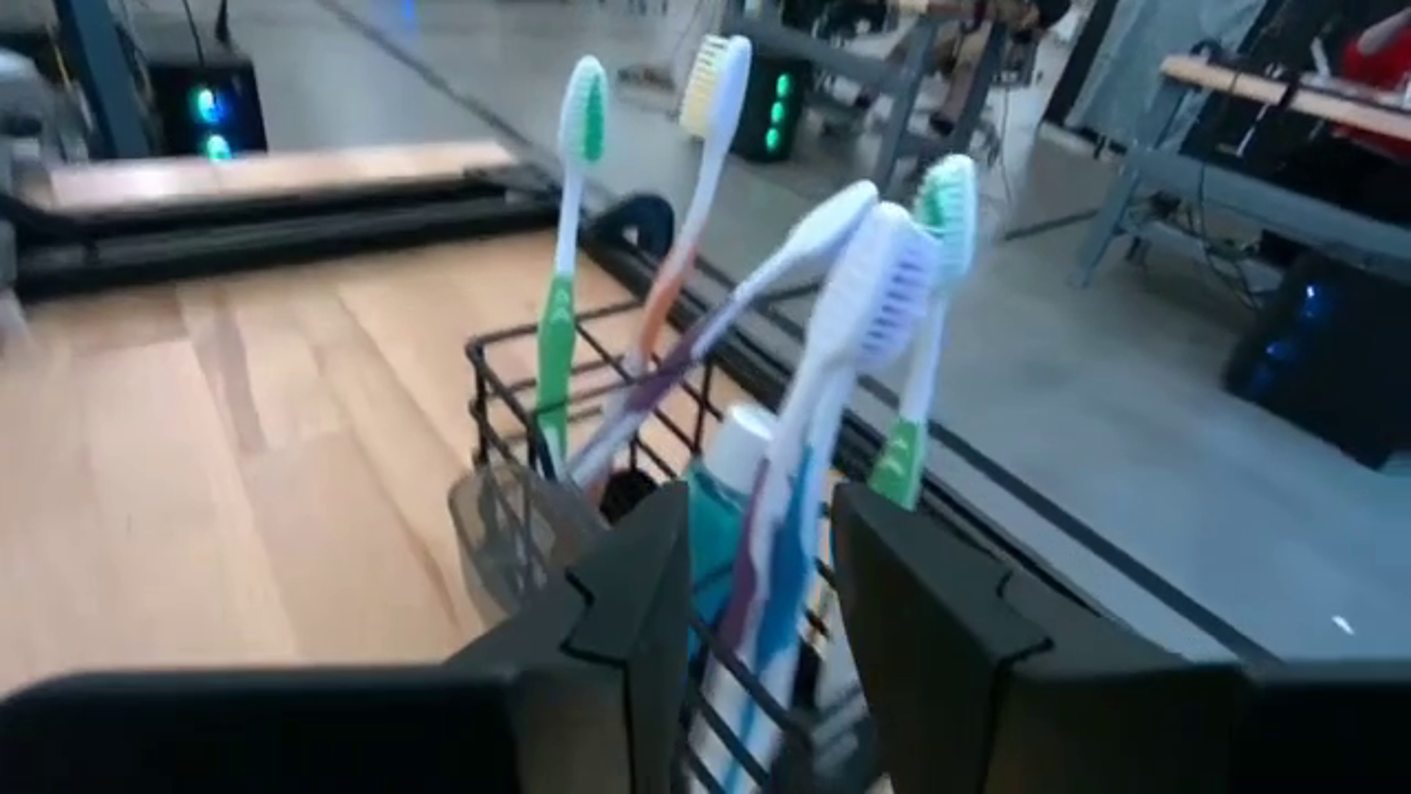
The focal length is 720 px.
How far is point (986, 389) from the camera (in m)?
2.056
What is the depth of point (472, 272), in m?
0.459
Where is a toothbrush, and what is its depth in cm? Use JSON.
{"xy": [585, 95], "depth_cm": 21.0}
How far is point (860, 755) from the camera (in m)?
0.203
